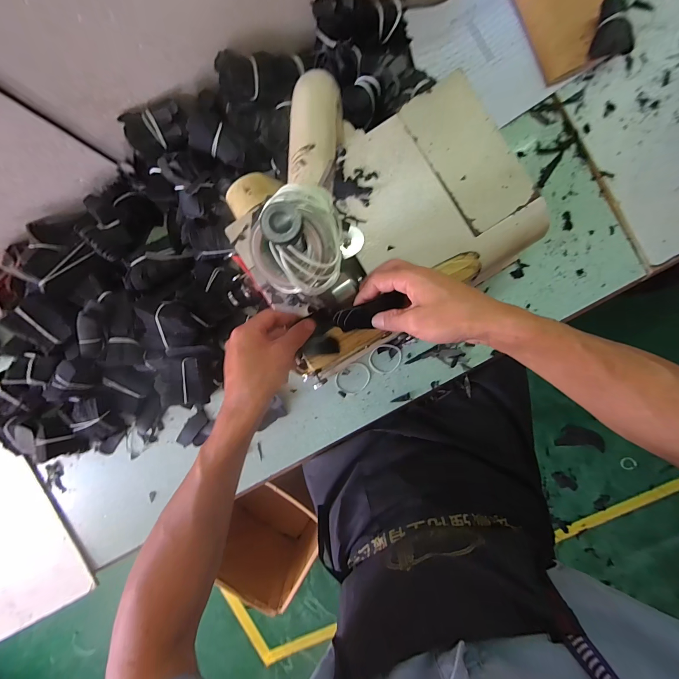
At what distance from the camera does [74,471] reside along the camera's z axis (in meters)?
0.56

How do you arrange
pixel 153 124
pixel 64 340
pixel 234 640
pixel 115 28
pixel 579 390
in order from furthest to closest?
1. pixel 234 640
2. pixel 64 340
3. pixel 153 124
4. pixel 115 28
5. pixel 579 390

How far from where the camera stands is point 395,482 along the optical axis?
45.4 cm

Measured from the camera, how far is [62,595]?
1.856 feet

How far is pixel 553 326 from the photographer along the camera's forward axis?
0.851ft

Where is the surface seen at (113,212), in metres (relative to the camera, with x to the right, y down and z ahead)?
(-0.351, -0.197, 0.490)

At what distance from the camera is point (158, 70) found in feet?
1.28

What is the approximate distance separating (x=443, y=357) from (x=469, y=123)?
0.32m

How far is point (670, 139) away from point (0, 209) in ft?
3.32

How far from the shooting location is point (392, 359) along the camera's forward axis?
0.53 meters

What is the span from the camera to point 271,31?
41.4cm

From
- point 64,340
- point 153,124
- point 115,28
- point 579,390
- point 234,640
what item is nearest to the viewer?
point 579,390

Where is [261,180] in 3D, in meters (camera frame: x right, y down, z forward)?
(-0.099, -0.201, 0.399)

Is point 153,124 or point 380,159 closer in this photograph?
point 380,159

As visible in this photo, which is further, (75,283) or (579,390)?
(75,283)

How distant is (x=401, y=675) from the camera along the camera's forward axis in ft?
0.72

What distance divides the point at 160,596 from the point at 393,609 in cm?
19.9

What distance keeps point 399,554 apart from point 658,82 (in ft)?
2.55

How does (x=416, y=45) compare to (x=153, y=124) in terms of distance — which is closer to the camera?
(x=153, y=124)

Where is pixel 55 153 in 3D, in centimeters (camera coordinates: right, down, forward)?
(-37.8, -24.8, 42.0)

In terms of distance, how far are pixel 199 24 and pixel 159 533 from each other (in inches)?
21.41

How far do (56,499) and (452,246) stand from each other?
76.3cm

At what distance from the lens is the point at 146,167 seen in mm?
452
